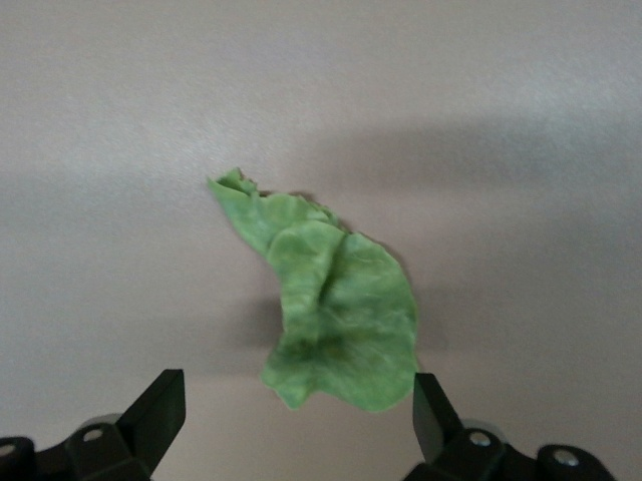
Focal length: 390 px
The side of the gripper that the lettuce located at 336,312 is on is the right.
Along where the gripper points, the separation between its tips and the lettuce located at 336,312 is 1.4 in.
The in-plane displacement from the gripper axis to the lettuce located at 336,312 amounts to 0.6 in right and 1.0 in up.
